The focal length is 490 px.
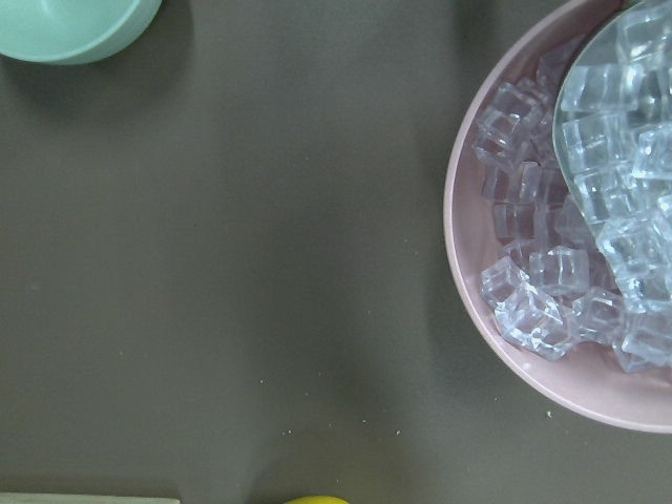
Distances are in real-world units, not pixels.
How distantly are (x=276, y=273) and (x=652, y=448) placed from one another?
27.2 centimetres

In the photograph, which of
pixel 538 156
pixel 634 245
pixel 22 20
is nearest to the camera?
pixel 634 245

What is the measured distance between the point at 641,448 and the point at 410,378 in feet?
0.513

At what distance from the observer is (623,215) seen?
8.78 inches

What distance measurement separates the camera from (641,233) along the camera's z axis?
0.729 feet

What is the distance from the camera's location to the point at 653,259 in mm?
223

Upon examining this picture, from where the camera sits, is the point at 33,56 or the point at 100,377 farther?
the point at 100,377

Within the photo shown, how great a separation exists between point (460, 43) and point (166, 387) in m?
0.302

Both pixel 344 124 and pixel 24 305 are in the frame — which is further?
pixel 24 305

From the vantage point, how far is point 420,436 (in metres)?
0.328

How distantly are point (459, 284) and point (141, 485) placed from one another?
0.281 m

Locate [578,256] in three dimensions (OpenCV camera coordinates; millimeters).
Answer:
(126, 3, 254)

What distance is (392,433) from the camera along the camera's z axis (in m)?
0.330

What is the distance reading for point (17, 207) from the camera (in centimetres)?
33.8

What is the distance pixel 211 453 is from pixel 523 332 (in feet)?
0.754

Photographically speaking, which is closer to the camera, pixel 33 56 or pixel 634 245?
pixel 634 245

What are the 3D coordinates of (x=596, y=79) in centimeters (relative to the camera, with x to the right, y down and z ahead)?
(11.5, -7.6, 21.5)

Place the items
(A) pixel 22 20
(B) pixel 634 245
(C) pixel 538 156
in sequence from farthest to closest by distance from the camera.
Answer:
(A) pixel 22 20
(C) pixel 538 156
(B) pixel 634 245

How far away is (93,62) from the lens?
32.5 centimetres

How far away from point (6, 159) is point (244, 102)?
17.2cm

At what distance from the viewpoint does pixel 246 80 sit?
318 millimetres

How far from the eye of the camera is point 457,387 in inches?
12.72

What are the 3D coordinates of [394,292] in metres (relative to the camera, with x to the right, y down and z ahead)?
(0.038, 0.028, 0.321)
